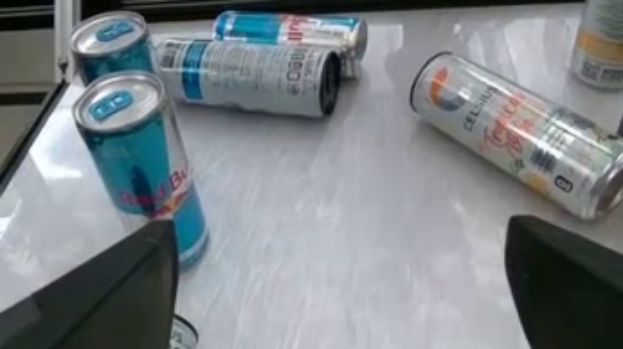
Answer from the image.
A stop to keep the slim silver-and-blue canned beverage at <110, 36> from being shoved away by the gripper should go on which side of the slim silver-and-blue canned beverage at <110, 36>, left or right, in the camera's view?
left
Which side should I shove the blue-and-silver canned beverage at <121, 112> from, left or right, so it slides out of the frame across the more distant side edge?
left
